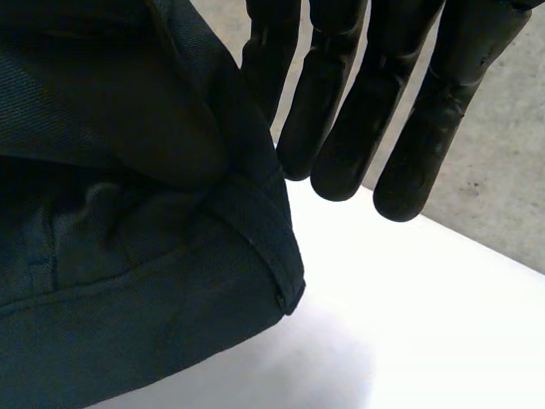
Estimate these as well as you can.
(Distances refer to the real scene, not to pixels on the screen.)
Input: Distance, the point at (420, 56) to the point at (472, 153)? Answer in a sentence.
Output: The distance separating the point at (420, 56) and the point at (472, 153) is roughly 16.4 cm.
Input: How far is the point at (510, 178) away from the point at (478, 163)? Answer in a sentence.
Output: The actual distance between the point at (510, 178) and the point at (478, 163) is close to 4.8 cm.
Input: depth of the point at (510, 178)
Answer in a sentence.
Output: Looking through the camera, the point at (510, 178) is about 55.6 cm away.
